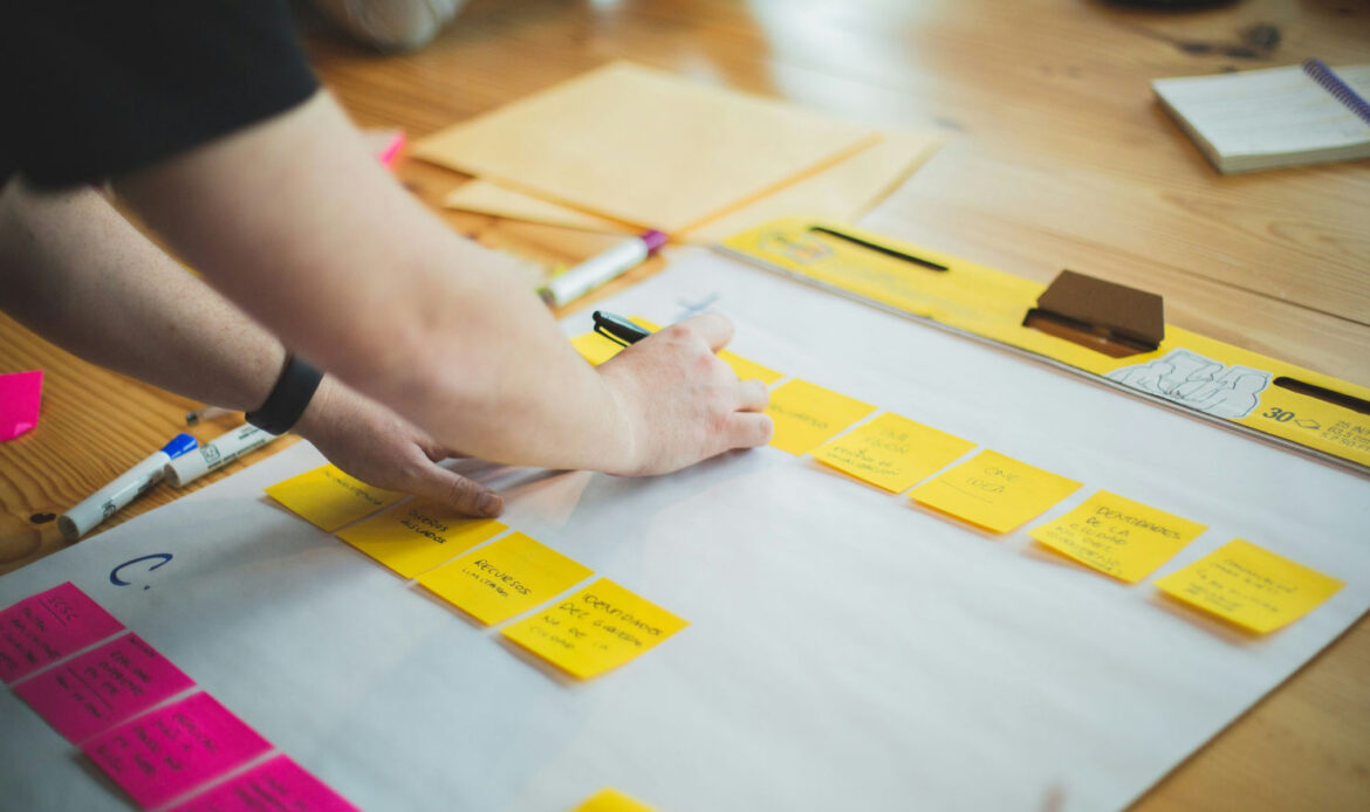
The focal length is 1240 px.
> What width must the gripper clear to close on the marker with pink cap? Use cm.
Best guess: 2 centimeters.
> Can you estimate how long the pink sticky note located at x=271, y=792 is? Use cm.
8 centimeters.
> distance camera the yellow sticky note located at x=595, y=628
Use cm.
Somewhere near 61 centimeters.
